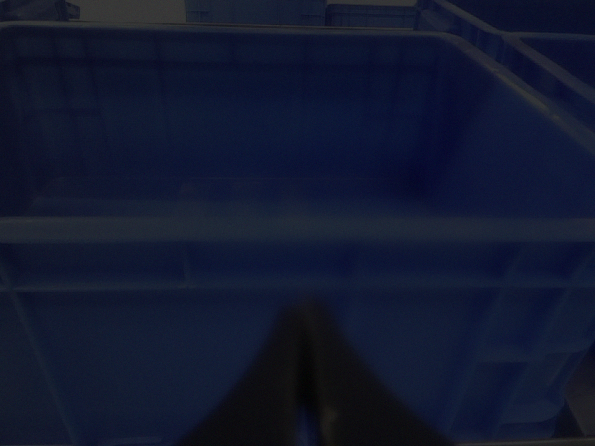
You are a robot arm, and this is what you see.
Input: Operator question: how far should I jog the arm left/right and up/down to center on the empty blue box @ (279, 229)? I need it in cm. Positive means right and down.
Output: [-0.8, -0.6]
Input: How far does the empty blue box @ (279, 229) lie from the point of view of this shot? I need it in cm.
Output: 16.9
